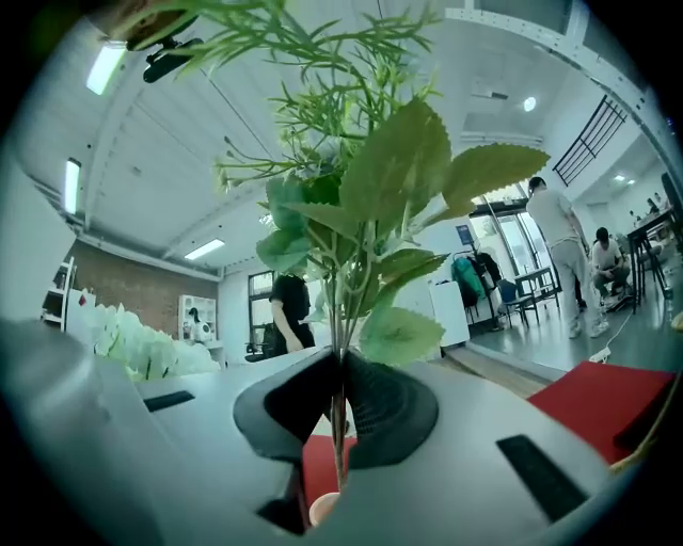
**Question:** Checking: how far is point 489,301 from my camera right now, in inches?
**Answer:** 88.4

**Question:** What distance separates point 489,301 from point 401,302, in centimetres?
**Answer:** 165.8

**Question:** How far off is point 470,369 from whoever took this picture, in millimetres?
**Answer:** 1344

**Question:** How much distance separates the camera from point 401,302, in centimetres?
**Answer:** 251.4

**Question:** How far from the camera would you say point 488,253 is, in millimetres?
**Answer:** 2720

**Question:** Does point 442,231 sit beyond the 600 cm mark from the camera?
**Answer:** No

